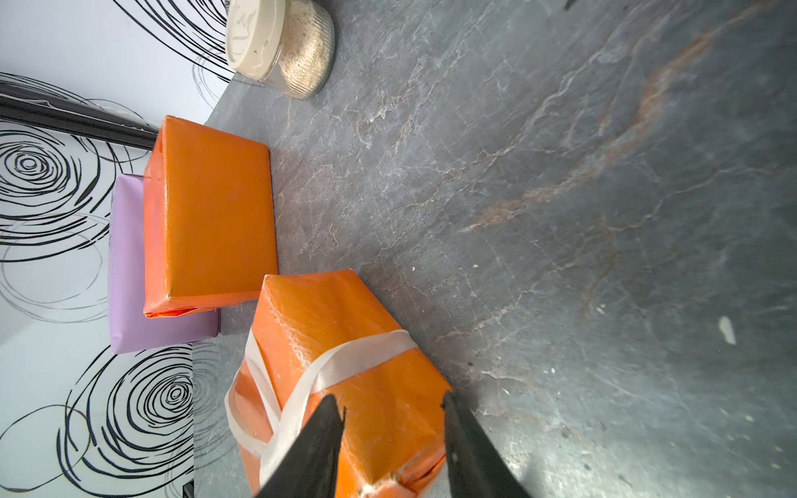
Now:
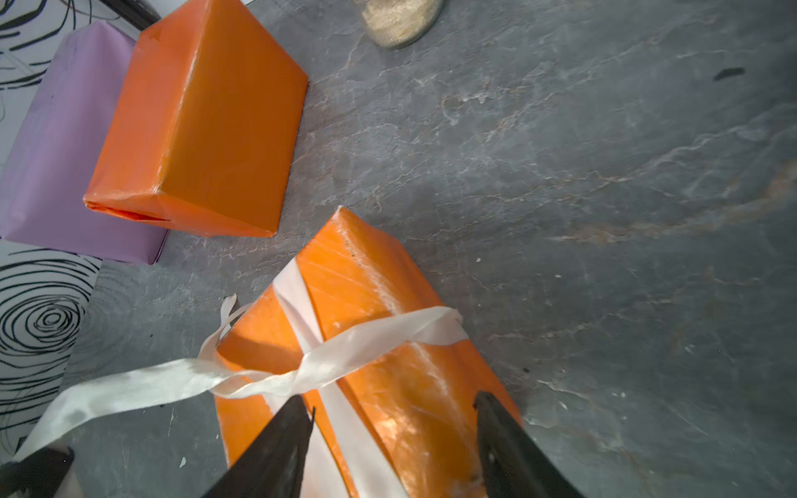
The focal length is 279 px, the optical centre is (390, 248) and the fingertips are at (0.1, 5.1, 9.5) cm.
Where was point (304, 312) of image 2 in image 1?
[263, 369]
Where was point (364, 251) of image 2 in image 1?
[282, 310]
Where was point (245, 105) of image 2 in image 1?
[218, 199]
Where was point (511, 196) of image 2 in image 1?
[423, 199]
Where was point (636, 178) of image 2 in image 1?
[518, 145]
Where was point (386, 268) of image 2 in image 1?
[300, 319]
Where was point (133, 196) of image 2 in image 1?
[161, 304]
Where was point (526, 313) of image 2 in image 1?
[458, 309]
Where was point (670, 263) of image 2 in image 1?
[565, 223]
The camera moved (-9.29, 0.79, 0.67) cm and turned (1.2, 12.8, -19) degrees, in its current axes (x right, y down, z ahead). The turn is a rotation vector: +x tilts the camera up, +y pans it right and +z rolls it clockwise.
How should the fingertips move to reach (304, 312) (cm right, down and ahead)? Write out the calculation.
Same point in image 1: (263, 369)
Lens distortion: small
With the camera's turn undone = (263, 369) rotated by (-1.2, -12.8, 19) degrees = (135, 328)
Shift in x = 135 − 304 = -169 px
Pixels from centre = 135 − 390 = -255 px
Depth = (focal length × move right − pixels from centre × move ahead) / shift = (279 × (-9.29) − (-255) × 0.67) / (-169) = (-2591.91 − (-170.85)) / (-169) = -2421.06 / (-169) = 14.3 cm
Right of the camera ≈ -4.4 cm
Down from the camera ≈ 3.1 cm
Offset = (right, down, depth) − fingertips = (-4.4, 3.1, 14.3) − (0.1, 5.1, 9.5) = (-4.5, -2.0, 4.8) cm
Between the fingers? no
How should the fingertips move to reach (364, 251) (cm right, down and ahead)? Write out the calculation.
Same point in image 1: (282, 310)
Lens distortion: small
With the camera's turn undone = (282, 310) rotated by (-1.2, -12.8, 19) degrees = (184, 270)
Shift in x = 184 − 364 = -180 px
Pixels from centre = 184 − 390 = -206 px
Depth = (focal length × move right − pixels from centre × move ahead) / shift = (279 × (-9.29) − (-206) × 0.67) / (-180) = (-2591.91 − (-138.02)) / (-180) = -2453.89 / (-180) = 13.6 cm
Right of the camera = (x − centre x) × depth / focal length = (364 − 390) × 13.6 / 279 = -1.3 cm
Down from the camera = (y − centre y) × depth / focal length = (251 − 248) × 13.6 / 279 = 0.1 cm
Offset = (right, down, depth) − fingertips = (-1.3, 0.1, 13.6) − (0.1, 5.1, 9.5) = (-1.4, -5.0, 4.1) cm
Between the fingers? no
